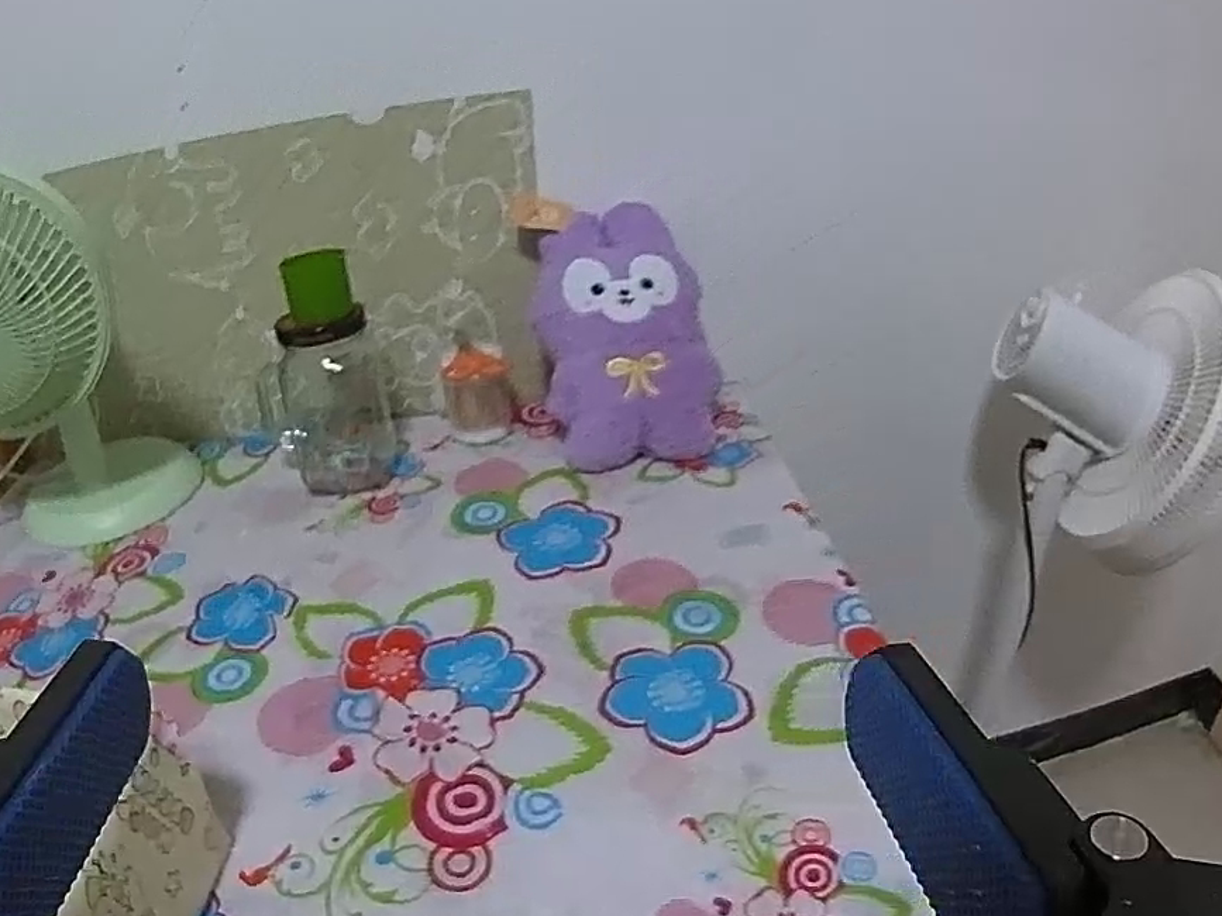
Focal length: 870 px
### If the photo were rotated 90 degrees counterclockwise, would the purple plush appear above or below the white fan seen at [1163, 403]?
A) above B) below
B

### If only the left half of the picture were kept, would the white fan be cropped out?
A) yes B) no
A

